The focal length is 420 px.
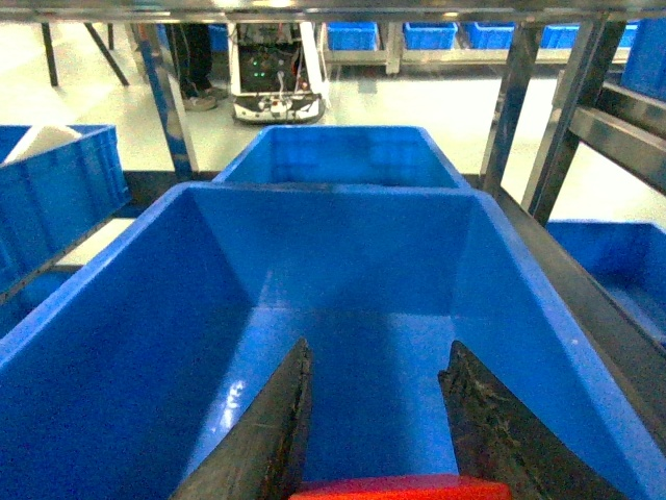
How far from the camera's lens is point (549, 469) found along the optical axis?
0.064 meters

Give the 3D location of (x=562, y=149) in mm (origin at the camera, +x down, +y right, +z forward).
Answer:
(-208, 414, 790)

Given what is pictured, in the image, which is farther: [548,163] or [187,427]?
[548,163]

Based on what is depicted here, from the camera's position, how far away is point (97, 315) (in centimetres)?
31.4

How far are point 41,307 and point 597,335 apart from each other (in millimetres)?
590

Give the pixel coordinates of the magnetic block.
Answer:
(401,485)

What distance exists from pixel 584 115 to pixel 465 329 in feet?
1.617

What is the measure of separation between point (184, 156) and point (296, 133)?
243 millimetres

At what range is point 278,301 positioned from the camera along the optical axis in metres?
0.551

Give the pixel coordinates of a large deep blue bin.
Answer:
[125, 354]

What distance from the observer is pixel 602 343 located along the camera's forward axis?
1.718 ft

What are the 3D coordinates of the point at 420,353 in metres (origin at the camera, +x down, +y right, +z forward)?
(0.110, 0.090, 0.488)

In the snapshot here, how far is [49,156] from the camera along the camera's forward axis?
678mm

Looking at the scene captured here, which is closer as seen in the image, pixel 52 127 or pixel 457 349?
pixel 457 349

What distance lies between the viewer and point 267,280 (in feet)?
1.756

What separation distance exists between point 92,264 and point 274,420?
1.043 ft

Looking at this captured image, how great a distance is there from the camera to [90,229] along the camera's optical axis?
79.2cm

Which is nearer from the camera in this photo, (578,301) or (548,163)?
(578,301)

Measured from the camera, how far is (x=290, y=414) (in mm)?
74
